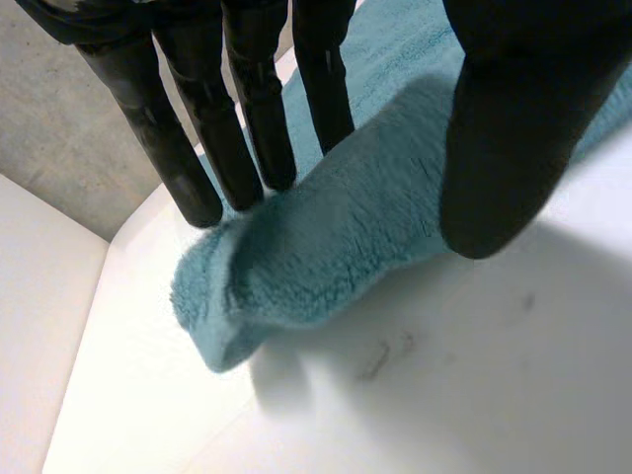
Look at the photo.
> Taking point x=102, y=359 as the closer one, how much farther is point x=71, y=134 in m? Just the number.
0.225
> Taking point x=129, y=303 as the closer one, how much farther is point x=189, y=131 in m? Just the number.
0.231
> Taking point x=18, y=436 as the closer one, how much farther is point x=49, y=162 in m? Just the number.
0.280
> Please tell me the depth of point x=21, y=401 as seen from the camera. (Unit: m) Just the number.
0.318
